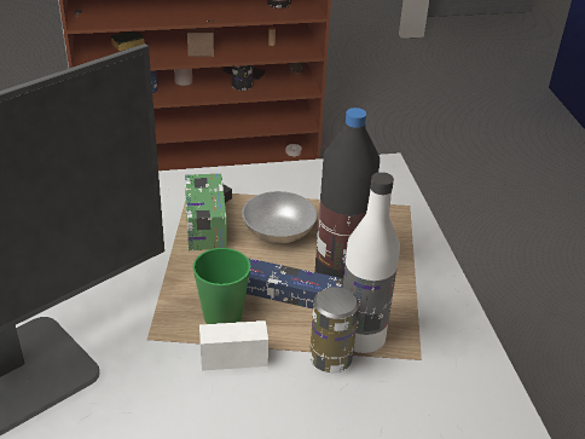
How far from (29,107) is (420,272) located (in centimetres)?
72.5

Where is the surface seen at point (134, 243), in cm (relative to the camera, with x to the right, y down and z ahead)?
(-23.7, 3.7, 124.6)

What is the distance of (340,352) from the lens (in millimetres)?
1214

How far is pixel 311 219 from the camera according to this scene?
4.931 ft

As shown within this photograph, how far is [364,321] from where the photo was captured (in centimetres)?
123.9

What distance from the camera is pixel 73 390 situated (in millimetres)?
1187

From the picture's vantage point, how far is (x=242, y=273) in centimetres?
130.6

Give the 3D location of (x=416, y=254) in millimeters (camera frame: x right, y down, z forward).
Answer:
(221, 63, 1479)

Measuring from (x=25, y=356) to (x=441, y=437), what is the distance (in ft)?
2.048

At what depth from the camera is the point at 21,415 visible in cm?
114.6

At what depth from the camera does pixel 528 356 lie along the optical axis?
2491 mm

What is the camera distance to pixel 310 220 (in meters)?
1.505

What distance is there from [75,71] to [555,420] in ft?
5.825

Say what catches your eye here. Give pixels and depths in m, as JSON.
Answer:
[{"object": "bottle", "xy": [345, 191], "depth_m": 1.278}, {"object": "block", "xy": [233, 345], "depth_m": 1.213}, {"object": "can", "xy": [334, 329], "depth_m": 1.184}]
